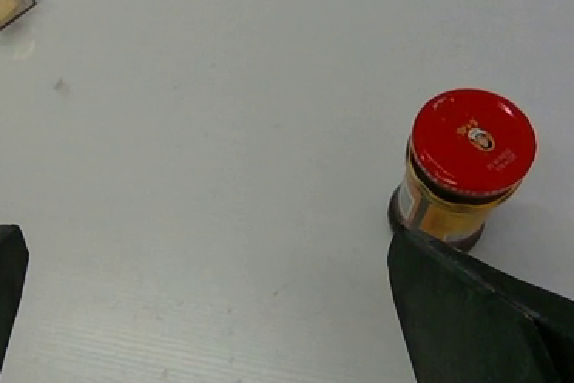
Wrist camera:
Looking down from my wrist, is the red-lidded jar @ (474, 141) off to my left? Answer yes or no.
no
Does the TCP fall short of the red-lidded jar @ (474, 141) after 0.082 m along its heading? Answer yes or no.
yes
